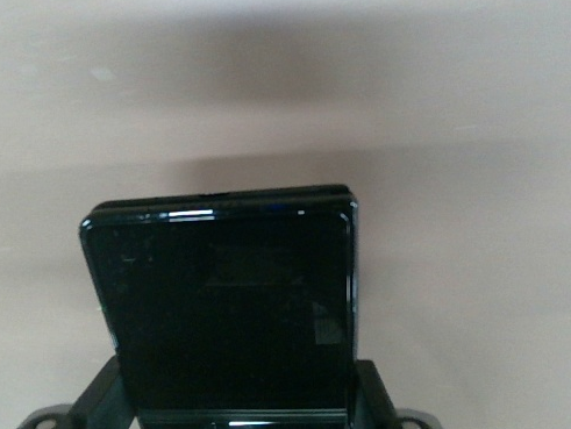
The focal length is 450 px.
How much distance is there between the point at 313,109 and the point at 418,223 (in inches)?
2.53

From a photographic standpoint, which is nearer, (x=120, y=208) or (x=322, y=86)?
(x=120, y=208)

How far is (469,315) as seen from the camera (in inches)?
8.10

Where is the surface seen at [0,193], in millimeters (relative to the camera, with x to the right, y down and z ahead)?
(-120, -9, 186)

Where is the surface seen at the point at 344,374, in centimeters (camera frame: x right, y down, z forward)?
(1.7, 4.7, 13.2)

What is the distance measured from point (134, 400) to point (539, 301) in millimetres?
173

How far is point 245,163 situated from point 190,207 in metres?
0.07

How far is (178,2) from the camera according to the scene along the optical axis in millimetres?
152

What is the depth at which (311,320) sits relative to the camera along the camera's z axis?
0.410 feet

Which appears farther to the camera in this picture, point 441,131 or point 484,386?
point 484,386

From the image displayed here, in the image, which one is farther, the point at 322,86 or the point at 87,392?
the point at 322,86

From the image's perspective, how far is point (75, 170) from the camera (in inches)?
7.10

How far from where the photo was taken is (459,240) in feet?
0.62

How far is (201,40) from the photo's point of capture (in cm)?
15.7

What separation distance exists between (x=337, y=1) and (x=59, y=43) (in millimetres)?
100

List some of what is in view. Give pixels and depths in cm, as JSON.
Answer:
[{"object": "black phone", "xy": [228, 293], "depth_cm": 12.2}]

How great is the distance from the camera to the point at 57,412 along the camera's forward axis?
0.12 metres

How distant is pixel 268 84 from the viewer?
16.4cm
